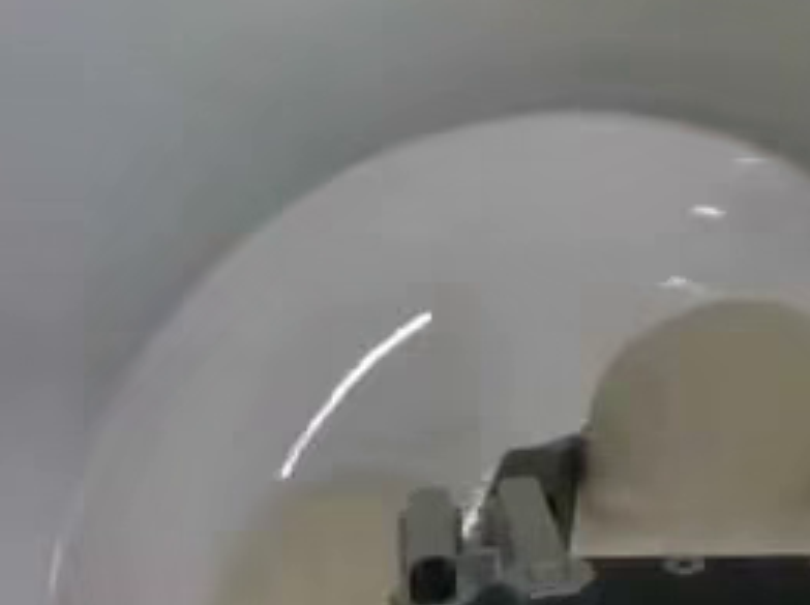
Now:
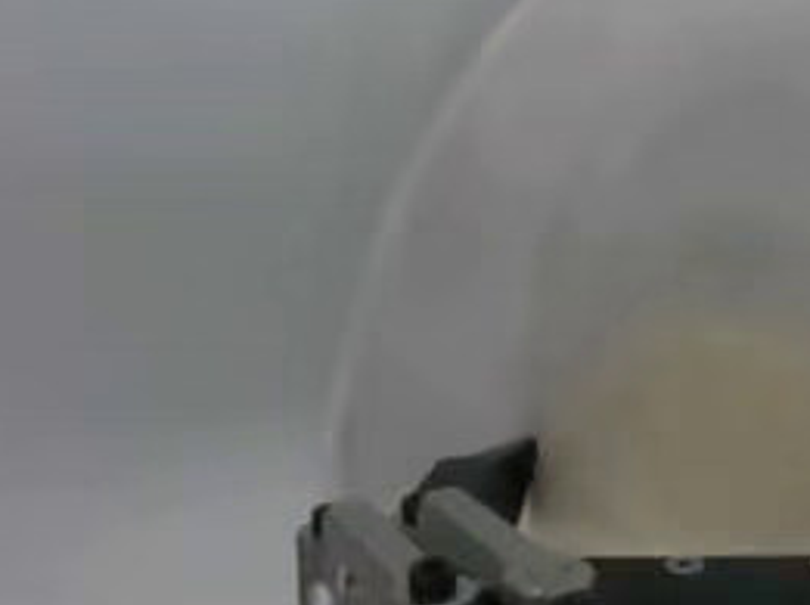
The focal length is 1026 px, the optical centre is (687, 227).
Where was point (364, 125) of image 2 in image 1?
[97, 348]
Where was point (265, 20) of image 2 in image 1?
[21, 270]
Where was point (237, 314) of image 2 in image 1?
out of view
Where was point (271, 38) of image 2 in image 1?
[25, 284]
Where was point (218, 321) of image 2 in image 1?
out of view
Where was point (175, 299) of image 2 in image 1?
out of view
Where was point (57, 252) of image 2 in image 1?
out of view
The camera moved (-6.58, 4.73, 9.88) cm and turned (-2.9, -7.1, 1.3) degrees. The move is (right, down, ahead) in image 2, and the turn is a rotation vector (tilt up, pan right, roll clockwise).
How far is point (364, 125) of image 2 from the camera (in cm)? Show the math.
Same point in image 1: (97, 348)
Lens distortion: small
With the camera's turn undone = (97, 348) rotated by (2.9, 7.1, -1.3) degrees = (260, 301)
Parallax in y = 301 - 125 = 176 px
Pixels from centre = 301 - 227 = 74 px
Depth = (focal length * move down - pixels from centre * move ahead) / parallax = (1026 * 4.73 - 74 * 9.88) / 176 = (4852.98 - 731.12) / 176 = 4121.86 / 176 = 23.4 cm
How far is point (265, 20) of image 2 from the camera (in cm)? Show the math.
Same point in image 1: (21, 270)
Lens distortion: too large to triangulate
Depth: about 22.7 cm
